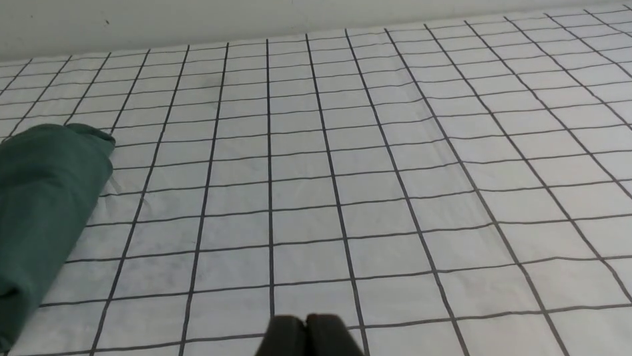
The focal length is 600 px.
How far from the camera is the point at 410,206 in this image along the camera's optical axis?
1.355 ft

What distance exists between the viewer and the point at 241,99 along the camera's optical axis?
1.949ft

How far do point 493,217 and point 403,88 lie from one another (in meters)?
0.22

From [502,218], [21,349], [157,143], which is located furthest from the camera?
[157,143]

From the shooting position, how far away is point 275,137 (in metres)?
0.52

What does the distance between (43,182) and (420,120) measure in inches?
11.98

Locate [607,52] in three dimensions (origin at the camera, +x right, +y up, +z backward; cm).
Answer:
(28.5, 12.3, -61.8)

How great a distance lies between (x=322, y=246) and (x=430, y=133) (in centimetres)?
16.9

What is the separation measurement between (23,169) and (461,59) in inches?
17.03

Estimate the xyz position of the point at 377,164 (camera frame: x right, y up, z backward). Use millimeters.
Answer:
(47, 10, -464)

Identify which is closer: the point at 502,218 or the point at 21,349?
the point at 21,349

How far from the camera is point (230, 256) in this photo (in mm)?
379

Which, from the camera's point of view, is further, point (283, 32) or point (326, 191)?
point (283, 32)

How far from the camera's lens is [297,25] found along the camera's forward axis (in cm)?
76.1

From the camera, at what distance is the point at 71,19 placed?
2.437 feet

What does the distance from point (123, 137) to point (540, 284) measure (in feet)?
1.22

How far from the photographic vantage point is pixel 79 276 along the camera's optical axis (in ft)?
1.22

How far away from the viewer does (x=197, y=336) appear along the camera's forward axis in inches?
12.59

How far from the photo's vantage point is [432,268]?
35.5cm

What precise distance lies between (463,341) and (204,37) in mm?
567

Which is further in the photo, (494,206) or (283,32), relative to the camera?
(283,32)

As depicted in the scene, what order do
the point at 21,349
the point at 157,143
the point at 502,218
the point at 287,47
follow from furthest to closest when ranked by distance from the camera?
the point at 287,47, the point at 157,143, the point at 502,218, the point at 21,349

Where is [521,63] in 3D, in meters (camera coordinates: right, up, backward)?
(0.200, 0.111, -0.610)
